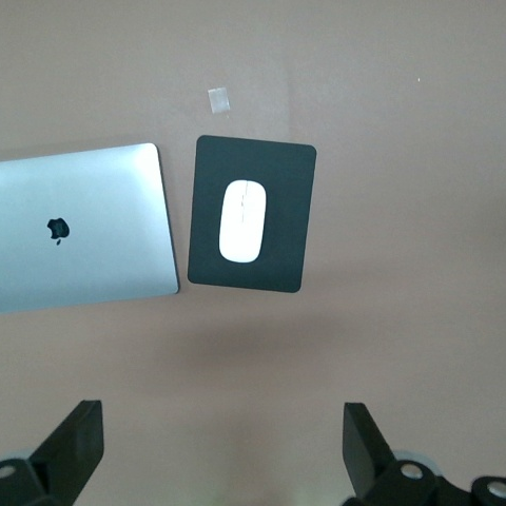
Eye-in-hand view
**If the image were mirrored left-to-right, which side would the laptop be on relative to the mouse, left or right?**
right

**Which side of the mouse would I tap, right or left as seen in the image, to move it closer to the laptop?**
right

